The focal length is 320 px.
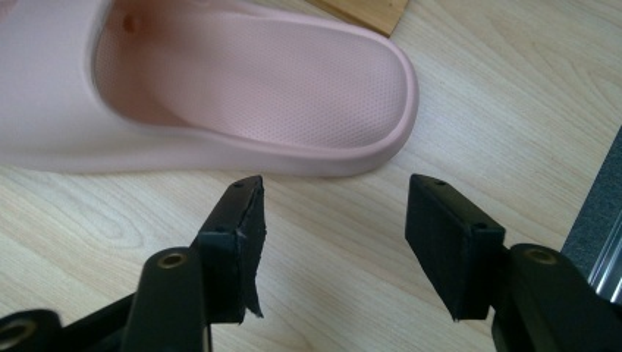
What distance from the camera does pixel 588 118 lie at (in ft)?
0.653

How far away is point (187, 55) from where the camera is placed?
0.586 feet

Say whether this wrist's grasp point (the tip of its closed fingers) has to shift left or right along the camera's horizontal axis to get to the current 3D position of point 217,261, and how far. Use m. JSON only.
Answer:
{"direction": "left", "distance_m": 0.030}

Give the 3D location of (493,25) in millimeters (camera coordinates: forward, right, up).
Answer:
(206, 119, 98)

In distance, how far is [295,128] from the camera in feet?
0.548

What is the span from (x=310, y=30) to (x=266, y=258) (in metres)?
0.132

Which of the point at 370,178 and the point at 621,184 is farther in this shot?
the point at 621,184

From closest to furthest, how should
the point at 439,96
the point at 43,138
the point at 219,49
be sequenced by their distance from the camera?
the point at 43,138, the point at 219,49, the point at 439,96

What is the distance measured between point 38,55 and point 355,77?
138 mm

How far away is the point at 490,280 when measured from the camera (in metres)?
0.073

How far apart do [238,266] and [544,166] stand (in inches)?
8.03

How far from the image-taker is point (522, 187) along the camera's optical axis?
0.193 metres

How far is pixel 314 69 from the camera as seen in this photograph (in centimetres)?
17.1

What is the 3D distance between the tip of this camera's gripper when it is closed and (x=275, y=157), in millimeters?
65

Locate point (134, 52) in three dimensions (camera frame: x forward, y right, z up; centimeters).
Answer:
(18.1, -10.1, 7.1)

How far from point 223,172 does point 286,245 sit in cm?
5.8

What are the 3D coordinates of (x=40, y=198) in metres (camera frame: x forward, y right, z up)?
(0.191, -0.163, -0.014)

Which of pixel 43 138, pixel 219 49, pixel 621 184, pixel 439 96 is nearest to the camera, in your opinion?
pixel 43 138

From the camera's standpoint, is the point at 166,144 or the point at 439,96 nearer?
the point at 166,144

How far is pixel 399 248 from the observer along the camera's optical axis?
0.617 feet

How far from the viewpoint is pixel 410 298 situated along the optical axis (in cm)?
18.5

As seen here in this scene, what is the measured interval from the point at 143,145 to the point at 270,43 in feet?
0.281

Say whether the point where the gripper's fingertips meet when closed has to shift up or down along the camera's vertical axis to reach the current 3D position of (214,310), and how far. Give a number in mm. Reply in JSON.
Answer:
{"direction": "down", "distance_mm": 25}

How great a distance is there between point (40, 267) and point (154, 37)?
0.493 ft

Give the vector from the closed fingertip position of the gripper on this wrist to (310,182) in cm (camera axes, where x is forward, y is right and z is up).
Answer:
(8.0, -0.9, 0.2)

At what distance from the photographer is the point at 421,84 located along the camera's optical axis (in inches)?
7.91

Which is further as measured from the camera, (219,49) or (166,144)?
(219,49)
